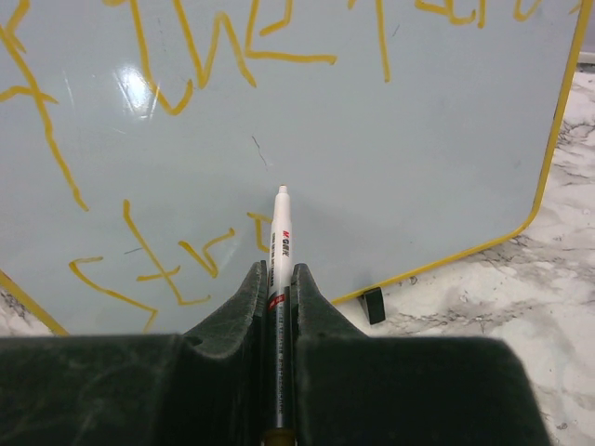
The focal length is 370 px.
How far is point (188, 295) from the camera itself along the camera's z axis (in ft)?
0.786

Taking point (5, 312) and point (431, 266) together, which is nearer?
point (431, 266)

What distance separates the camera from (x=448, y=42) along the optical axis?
18.2 cm

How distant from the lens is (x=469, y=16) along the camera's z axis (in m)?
0.178

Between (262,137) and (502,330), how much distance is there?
0.765 feet

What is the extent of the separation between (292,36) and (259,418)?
15.2cm

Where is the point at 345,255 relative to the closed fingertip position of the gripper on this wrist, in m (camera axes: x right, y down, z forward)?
(0.037, 0.001, 0.104)

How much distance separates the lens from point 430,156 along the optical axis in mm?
222

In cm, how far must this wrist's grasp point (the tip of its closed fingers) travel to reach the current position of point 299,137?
7.9

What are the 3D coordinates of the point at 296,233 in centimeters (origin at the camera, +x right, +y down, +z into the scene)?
(-0.3, 0.5, 23.0)

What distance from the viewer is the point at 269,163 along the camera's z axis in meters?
0.197

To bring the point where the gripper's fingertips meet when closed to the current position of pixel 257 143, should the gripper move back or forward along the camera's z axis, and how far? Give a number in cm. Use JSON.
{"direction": "forward", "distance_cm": 4.0}

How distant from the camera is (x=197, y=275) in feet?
0.759

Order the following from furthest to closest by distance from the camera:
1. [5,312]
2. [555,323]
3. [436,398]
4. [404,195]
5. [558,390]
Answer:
[5,312], [555,323], [558,390], [404,195], [436,398]

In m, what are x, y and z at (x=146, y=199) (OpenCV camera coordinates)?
(-0.081, -0.014, 0.191)

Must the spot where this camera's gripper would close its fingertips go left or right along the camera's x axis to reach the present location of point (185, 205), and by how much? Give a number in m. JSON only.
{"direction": "left", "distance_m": 0.057}

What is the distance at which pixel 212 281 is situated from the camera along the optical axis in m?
0.237

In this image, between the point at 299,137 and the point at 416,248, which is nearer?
the point at 299,137

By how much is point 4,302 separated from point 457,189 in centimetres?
39.3

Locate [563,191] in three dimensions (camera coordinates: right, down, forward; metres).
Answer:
(0.239, -0.031, 0.327)

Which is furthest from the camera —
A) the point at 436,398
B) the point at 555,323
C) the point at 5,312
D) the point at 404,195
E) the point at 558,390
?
the point at 5,312

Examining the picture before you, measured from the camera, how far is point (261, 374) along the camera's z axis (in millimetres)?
91

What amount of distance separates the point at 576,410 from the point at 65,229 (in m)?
0.343

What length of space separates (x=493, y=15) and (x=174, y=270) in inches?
8.82

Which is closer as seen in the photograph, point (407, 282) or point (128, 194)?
point (128, 194)

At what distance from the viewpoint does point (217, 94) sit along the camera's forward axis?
16.9 centimetres

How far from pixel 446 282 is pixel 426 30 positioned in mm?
197
